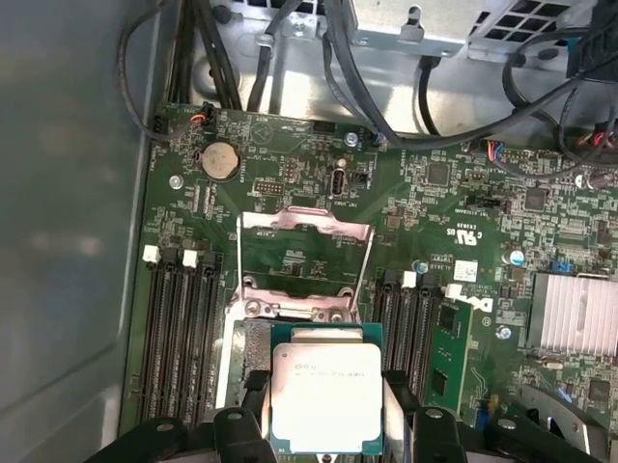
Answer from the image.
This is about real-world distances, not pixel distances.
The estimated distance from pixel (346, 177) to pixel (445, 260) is 7.4 cm.
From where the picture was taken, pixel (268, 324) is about 21.0 cm away.
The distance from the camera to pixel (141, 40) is 19.0 cm.
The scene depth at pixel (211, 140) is 21.4 cm.
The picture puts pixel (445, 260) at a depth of 21.8 cm.
